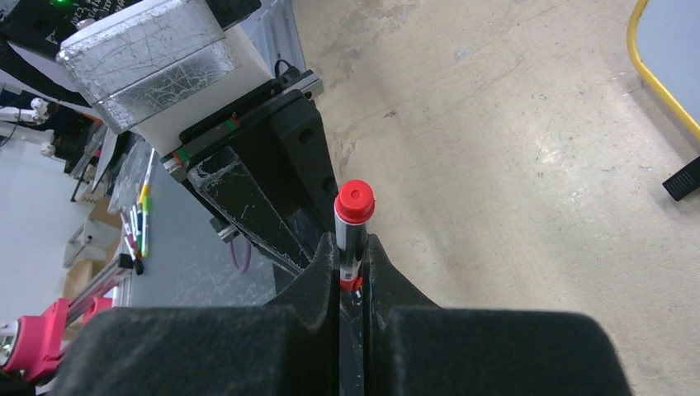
How far off is the spot at (160, 172) from whoever took this picture? [inches]
Answer:
29.3 inches
How far off is the spot at (540, 236) from whoever took this picture? [inches]
Answer:
10.0 inches
How far off is the spot at (369, 32) from whoever took this picture? [inches]
Answer:
17.4 inches
How far off is the spot at (480, 106) from whoever took this picture? [inches]
Answer:
12.3 inches
How far off is the spot at (61, 232) from whoever took this picture? [inches]
Answer:
95.1 inches
How far off is the spot at (260, 193) from whoever took this picture? [inches]
Answer:
6.4 inches
Please compute the straight-line distance between the spot at (480, 106) and the spot at (369, 32). [inches]
Answer:
8.0 inches
the depth at the spot at (513, 103)? [inches]
Answer:
11.6 inches
